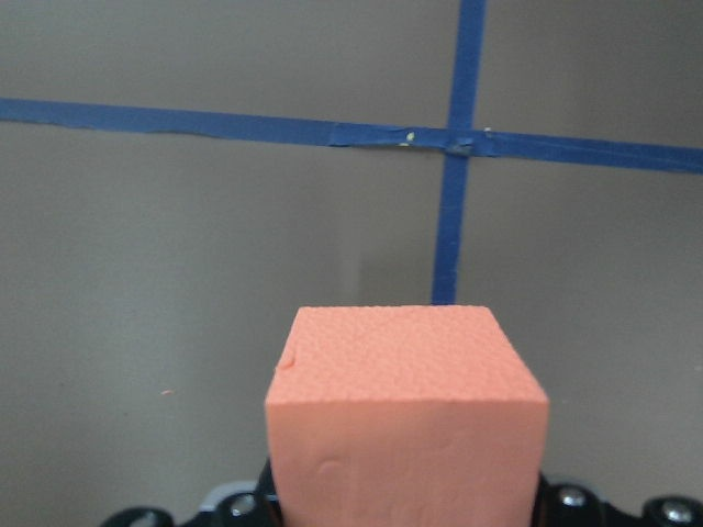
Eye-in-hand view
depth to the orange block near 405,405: 109 mm.
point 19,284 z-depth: 208 mm.
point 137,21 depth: 197 mm.
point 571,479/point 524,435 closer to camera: Point 524,435.
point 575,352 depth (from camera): 210 mm.
